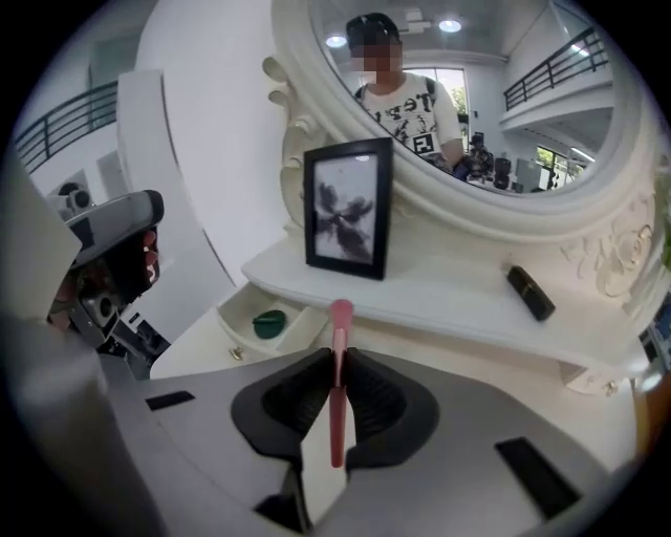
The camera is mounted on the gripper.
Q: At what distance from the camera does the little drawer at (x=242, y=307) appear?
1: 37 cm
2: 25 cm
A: 2
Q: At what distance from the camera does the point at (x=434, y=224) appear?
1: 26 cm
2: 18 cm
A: 2
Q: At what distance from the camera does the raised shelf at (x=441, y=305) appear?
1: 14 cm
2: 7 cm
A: 1
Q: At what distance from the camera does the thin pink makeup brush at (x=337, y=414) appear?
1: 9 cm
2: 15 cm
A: 1
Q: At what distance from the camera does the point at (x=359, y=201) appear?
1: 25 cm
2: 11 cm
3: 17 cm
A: 3
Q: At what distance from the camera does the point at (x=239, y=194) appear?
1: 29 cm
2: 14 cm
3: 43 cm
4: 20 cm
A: 3
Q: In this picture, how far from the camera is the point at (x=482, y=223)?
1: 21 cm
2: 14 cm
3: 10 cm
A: 2
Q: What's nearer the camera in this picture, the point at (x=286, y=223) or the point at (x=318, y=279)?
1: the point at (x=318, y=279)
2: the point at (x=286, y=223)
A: 1
